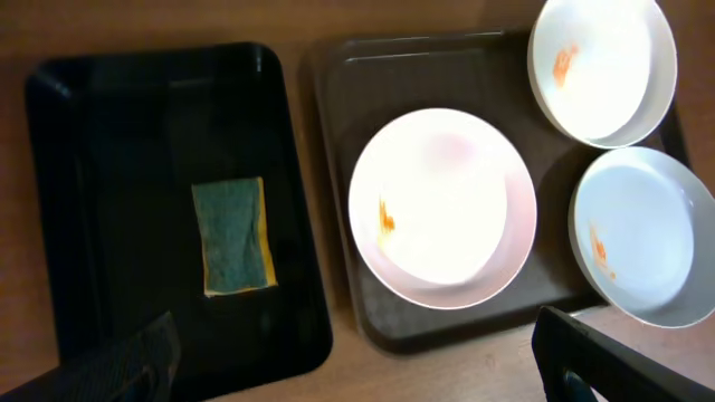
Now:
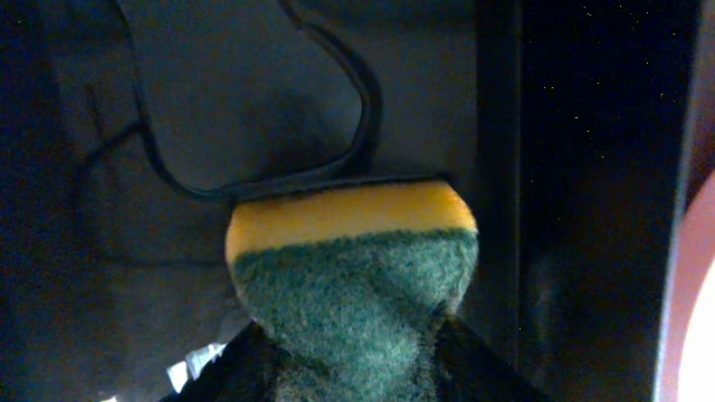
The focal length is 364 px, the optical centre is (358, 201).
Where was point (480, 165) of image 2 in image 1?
[281, 174]
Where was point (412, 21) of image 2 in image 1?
[254, 134]
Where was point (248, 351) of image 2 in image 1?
on the gripper
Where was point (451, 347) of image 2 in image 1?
on the gripper
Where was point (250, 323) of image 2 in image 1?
on the gripper
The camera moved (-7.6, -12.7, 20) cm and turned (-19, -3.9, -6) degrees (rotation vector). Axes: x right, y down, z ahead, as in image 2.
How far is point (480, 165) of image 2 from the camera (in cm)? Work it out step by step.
In image 1: (281, 174)
Lens distortion: small
With the camera's turn undone = (281, 174) rotated by (19, 3.9, 6) degrees = (311, 38)
Parallax in x = 311 - 480 = -169 px
Pixels from centre = 311 - 358 = -47 px
Depth = (focal length * move right - pixels from centre * move ahead) / parallax = (364 * (-7.6) - (-47) * 20) / (-169) = (-2766.4 - (-940)) / (-169) = -1826.4 / (-169) = 10.8 cm
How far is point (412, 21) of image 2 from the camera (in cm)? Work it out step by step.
In image 1: (254, 134)
Lens distortion: small
With the camera's turn undone = (254, 134) rotated by (19, 3.9, 6) degrees = (284, -13)
Parallax in x = 284 - 412 = -128 px
Pixels from centre = 284 - 358 = -74 px
Depth = (focal length * move right - pixels from centre * move ahead) / parallax = (364 * (-7.6) - (-74) * 20) / (-128) = (-2766.4 - (-1480)) / (-128) = -1286.4 / (-128) = 10.1 cm
